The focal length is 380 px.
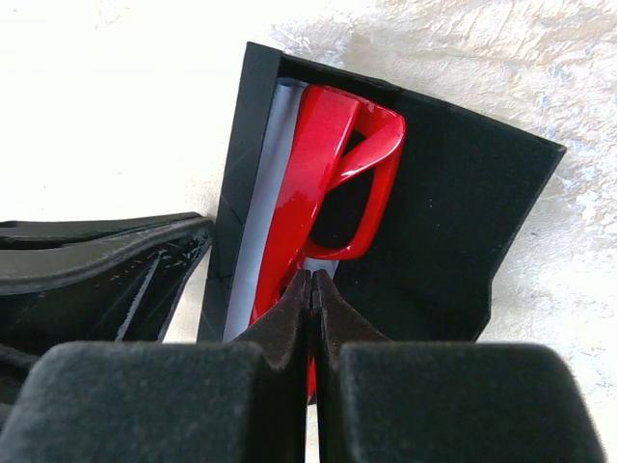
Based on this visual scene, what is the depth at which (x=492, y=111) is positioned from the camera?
0.130 metres

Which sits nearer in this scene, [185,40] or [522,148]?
[522,148]

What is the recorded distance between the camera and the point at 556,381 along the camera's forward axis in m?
0.032

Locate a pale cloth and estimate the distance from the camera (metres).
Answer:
[268, 183], 0.134 metres

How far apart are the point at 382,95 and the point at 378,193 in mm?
33

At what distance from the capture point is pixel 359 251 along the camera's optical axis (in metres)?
0.144

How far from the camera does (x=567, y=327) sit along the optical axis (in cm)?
14.5

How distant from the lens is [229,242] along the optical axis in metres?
0.147

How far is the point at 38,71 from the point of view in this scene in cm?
19.3

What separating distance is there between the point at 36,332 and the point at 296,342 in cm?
8.6

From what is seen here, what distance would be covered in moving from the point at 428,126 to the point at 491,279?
5.4 centimetres

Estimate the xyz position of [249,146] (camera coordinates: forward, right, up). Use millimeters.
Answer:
(130, -23, 31)

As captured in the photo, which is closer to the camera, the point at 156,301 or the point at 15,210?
the point at 156,301

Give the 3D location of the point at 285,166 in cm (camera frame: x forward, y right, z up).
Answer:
(13.2, -1.0, 2.4)

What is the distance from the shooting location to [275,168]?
13.2 centimetres

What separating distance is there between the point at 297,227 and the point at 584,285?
108 millimetres

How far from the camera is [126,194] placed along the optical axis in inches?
7.86

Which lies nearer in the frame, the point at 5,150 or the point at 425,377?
the point at 425,377
